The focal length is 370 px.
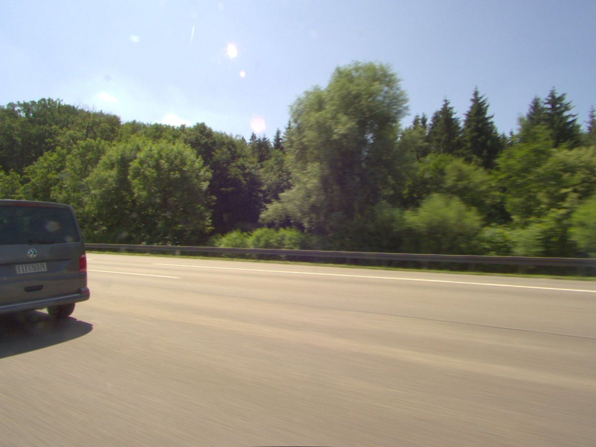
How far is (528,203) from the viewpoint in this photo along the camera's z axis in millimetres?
22981

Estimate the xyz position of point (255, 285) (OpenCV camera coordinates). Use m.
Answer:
(-1.22, 1.73, 10.49)

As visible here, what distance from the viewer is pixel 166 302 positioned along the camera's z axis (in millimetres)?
7714

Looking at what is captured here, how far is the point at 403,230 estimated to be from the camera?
75.6 feet

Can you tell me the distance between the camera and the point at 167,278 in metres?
12.1

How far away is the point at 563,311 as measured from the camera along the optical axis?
23.2ft

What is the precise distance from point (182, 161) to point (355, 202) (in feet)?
60.1

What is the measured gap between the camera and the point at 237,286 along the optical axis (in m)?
10.2

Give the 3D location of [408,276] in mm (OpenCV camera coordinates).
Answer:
(4293, 1982, 14323)

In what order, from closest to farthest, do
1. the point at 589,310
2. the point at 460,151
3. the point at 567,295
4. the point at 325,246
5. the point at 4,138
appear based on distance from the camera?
the point at 589,310 → the point at 567,295 → the point at 325,246 → the point at 460,151 → the point at 4,138

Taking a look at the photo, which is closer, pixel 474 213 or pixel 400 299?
pixel 400 299

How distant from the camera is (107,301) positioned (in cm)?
514

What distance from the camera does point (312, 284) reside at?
433 inches

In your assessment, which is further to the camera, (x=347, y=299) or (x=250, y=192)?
(x=250, y=192)

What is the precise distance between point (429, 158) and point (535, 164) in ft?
80.6

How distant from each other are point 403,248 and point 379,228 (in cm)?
195

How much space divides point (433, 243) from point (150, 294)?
1809 cm

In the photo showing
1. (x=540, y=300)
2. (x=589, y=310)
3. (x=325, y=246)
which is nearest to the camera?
(x=589, y=310)

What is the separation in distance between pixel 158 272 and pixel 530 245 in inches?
740

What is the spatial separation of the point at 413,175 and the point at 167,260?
70.2 ft

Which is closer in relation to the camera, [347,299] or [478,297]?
[347,299]

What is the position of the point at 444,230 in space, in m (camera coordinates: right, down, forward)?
(8.62, 0.38, 21.78)

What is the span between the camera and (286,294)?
8807mm
